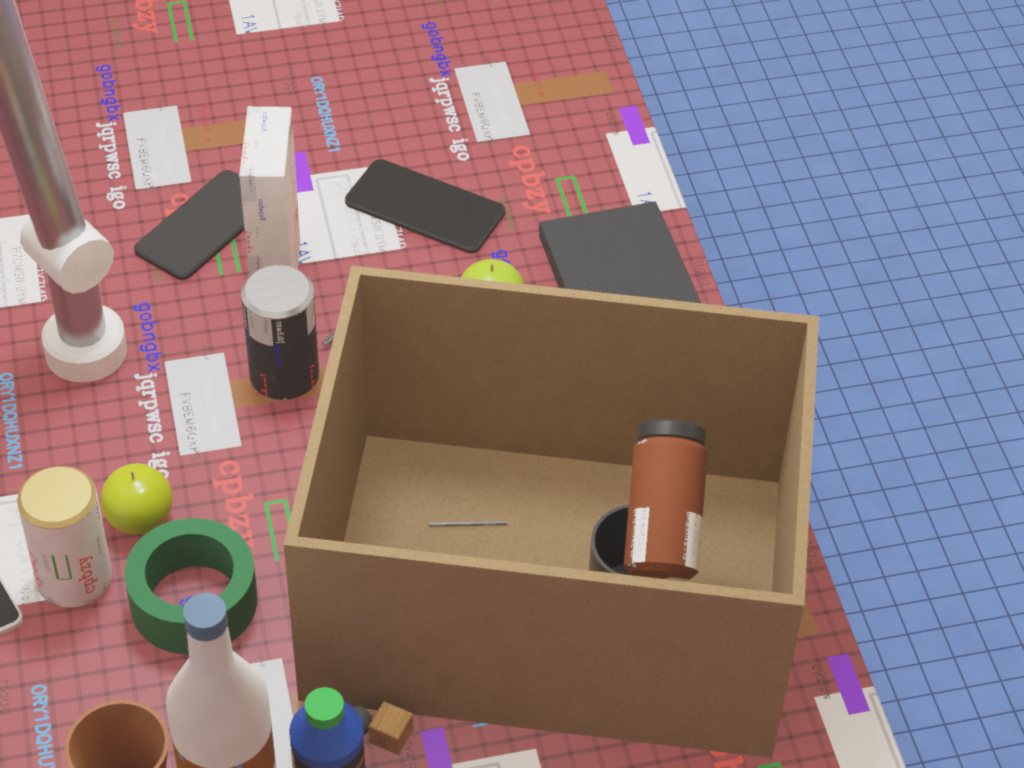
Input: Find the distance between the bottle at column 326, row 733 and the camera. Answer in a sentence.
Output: The distance from the camera to the bottle at column 326, row 733 comes out to 173 centimetres.
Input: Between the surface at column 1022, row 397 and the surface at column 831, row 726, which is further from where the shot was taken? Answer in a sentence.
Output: Comparing how far the surface at column 831, row 726 and the surface at column 1022, row 397 are from the camera, the farther is the surface at column 1022, row 397.
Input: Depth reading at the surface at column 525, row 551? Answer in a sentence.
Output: The surface at column 525, row 551 has a depth from the camera of 198 centimetres.
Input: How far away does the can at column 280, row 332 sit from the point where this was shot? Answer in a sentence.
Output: The range from the camera to the can at column 280, row 332 is 201 centimetres.
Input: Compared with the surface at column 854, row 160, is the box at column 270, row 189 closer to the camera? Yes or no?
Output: yes
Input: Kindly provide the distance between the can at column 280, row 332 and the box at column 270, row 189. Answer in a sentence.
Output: The box at column 270, row 189 lies at a distance from the can at column 280, row 332 of about 14 centimetres.
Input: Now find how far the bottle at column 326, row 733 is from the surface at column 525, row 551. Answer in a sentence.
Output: Going straight from the surface at column 525, row 551 to the bottle at column 326, row 733 covers 32 centimetres.
